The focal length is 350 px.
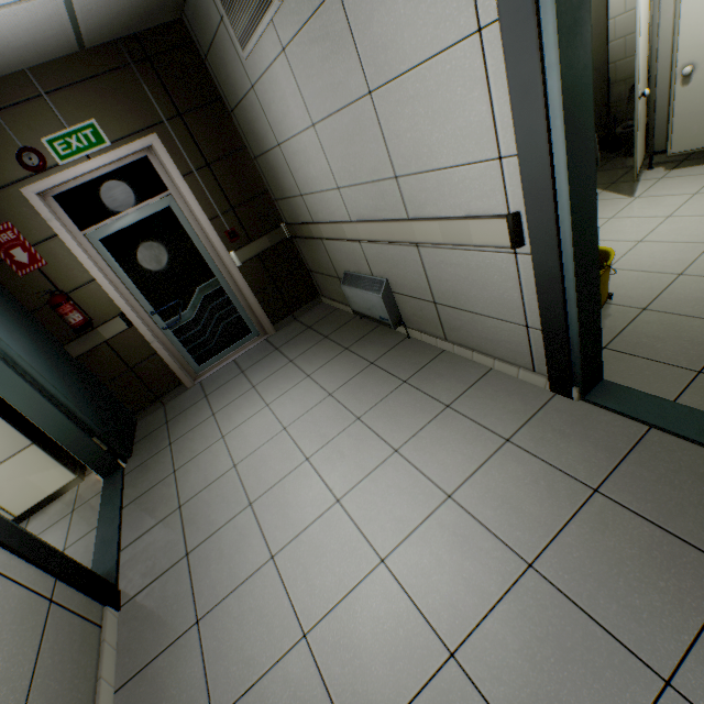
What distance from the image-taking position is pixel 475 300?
7.88 ft

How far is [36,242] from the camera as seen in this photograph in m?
3.42

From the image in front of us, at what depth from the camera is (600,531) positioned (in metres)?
1.58

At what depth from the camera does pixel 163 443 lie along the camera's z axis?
3678mm

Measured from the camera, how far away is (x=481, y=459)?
82.5 inches

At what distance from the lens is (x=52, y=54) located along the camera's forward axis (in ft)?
9.93

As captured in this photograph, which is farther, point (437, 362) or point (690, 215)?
point (690, 215)

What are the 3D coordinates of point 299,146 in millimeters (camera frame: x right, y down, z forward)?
(-461, -1810, 3105)

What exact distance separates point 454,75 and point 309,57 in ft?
4.07

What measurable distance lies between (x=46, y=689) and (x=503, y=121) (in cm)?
325

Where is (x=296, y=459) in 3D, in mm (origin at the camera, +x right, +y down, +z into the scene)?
(-428, 827, 2713)

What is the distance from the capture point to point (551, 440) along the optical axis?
202 cm

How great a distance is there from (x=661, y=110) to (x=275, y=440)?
548 centimetres

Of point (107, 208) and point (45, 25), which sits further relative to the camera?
point (107, 208)

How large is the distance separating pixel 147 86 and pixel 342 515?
14.3 ft

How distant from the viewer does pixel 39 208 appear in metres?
3.34

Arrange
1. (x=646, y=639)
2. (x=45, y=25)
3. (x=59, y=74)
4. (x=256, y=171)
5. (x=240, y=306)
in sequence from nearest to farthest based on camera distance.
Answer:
(x=646, y=639) → (x=45, y=25) → (x=59, y=74) → (x=256, y=171) → (x=240, y=306)

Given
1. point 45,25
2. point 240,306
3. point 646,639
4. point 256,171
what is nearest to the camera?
point 646,639

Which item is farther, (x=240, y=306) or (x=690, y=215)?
(x=240, y=306)

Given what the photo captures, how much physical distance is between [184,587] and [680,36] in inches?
251

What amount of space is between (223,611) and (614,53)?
25.2ft

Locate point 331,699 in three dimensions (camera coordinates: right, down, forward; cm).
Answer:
(-9, 146, 148)

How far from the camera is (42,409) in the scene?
10.2 feet
